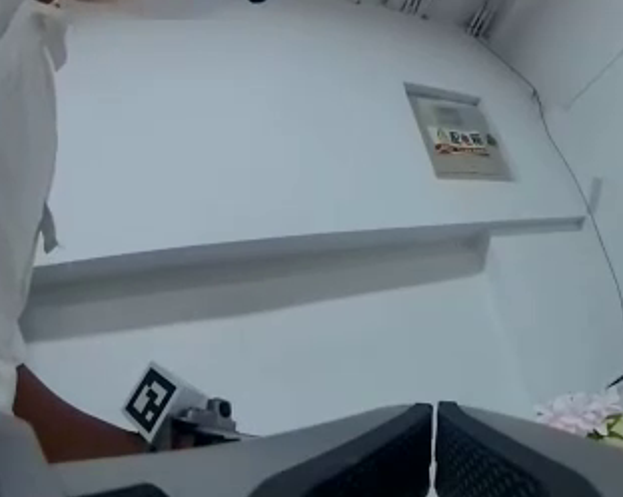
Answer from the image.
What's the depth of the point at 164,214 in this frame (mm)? Depth: 906 millimetres.
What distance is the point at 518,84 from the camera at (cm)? The depth is 148.7 centimetres.
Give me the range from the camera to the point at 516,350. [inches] Roughly 36.1 inches from the viewpoint.
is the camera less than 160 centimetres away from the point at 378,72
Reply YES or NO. YES
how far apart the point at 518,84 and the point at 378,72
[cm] I'd say 102.6 centimetres.
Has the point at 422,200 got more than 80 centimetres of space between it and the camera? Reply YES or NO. YES
